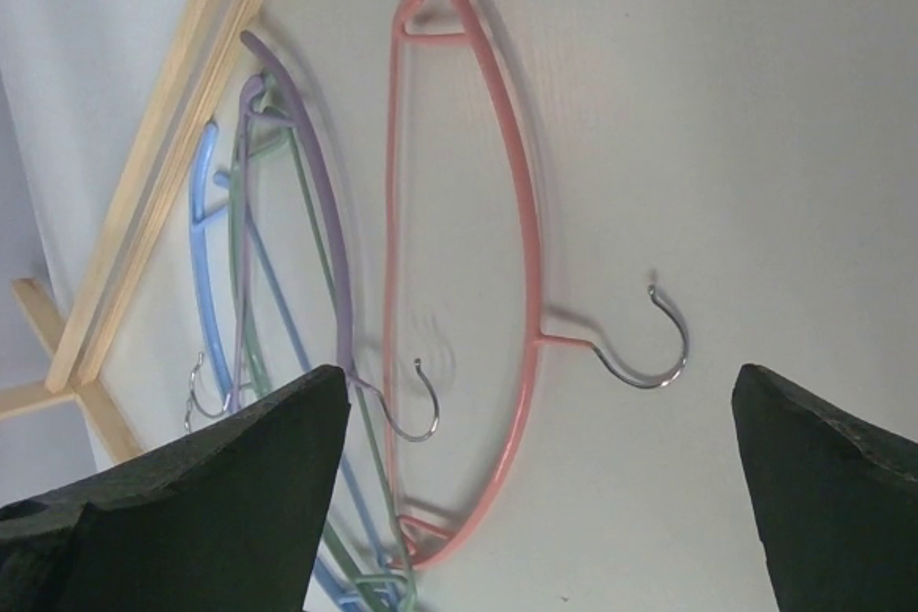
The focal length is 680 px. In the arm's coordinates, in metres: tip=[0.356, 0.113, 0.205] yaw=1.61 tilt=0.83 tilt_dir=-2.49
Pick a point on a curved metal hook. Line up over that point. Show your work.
Curved metal hook: pixel (641, 381)
Where the gripper would land: (767, 249)
Offset right in the picture ≈ -0.058 m
Offset up in the picture ≈ -0.075 m
Picture right, in the arm's axes = (cos(yaw), sin(yaw)) = (cos(1.61), sin(1.61)) = (-0.039, 0.999)
Picture up, in the arm's axes = (-sin(yaw), cos(yaw)) = (-0.999, -0.039)
Move = offset right * picture right + offset up * picture up = -0.058 * (-0.039, 0.999) + (-0.075) * (-0.999, -0.039) = (0.077, -0.055) m
Goal = tip + move = (0.356, 0.113) + (0.077, -0.055) = (0.433, 0.058) m
Length of the move = sqrt(0.077^2 + (-0.055)^2) = 0.095 m
Lined up already (within 0.02 m)? 0.095 >= 0.02, so no
